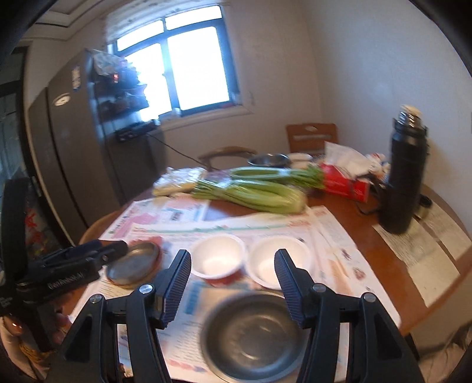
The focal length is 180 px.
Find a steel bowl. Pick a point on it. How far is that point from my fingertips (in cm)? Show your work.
Where the fingertips would meet: pixel (235, 255), depth ≈ 12.9 cm
Steel bowl: pixel (262, 160), depth ≈ 74.1 cm
Ahead = object depth − fingertip depth = 74.1 − 12.9 = 61.2 cm
Right of the fingertips ≈ 12.1 cm
Down from the fingertips ≈ -23.0 cm
Straight-line distance = √(ahead² + right² + down²) = √(61.2² + 12.1² + (-23.0)²) = 66.5 cm
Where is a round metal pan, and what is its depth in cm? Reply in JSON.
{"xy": [251, 339], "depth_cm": 20.7}
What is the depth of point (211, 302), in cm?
27.4
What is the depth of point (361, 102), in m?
0.741
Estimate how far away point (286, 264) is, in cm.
9.9
